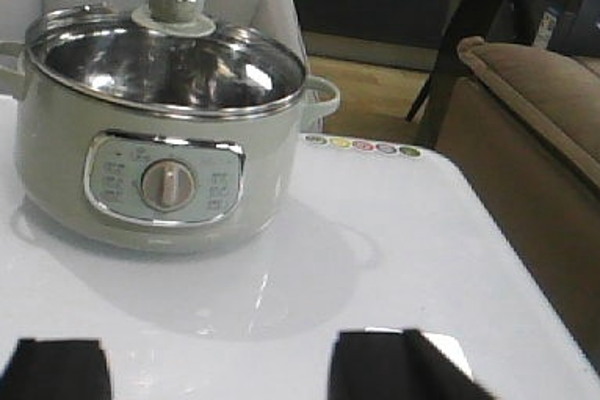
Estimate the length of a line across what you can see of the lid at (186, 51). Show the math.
Actual span ≈ 23.2 cm
Opposite edges: (33, 24), (305, 73)
Span in the image = sqrt((305 - 33)^2 + (73 - 24)^2) = 276 px
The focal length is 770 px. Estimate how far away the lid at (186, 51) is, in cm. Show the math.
Depth = focal length * actual span / span in the image = 770 * 23.2 / 276 = 64.7 cm
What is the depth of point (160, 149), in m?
0.561
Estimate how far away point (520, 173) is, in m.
1.429
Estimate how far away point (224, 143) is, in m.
0.575
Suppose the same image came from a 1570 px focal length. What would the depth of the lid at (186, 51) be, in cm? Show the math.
Depth = focal length * actual span / span in the image = 1570 * 23.2 / 276 = 132.0 cm
